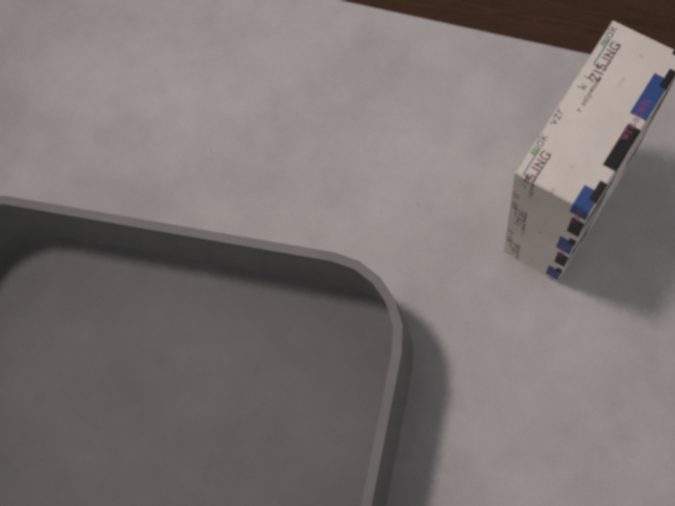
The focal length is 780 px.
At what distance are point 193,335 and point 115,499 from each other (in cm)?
11.3

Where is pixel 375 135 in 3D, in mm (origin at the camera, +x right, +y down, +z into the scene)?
(26, -81, 534)

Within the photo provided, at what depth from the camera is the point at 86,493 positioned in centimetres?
50.2

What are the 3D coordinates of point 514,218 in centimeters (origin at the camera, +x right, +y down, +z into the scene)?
(9.7, -1.9, 42.0)

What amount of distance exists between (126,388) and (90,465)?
0.173 feet

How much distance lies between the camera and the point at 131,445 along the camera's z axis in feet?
1.66

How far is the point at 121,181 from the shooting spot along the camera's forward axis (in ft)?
1.83

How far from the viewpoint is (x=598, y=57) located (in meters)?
0.36

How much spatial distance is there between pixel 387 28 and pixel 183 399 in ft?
0.96

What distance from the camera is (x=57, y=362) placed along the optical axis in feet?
1.73

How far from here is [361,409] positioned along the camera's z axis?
0.49 m

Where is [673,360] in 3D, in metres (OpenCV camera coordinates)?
(0.204, 0.066, 0.463)

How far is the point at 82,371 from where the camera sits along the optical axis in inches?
20.60

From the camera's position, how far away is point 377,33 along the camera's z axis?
553 mm

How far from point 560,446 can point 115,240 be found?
0.31 metres

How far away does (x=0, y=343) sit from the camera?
0.54 metres

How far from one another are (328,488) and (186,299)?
6.13 inches
